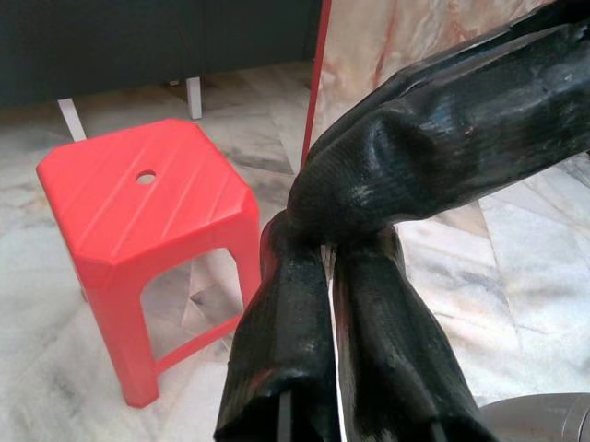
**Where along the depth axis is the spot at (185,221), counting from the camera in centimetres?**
53.9 centimetres

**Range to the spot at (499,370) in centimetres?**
91.7 centimetres

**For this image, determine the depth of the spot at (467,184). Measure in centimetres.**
6.4 centimetres

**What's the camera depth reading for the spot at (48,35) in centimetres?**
91.2 centimetres

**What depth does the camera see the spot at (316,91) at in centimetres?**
63.7 centimetres

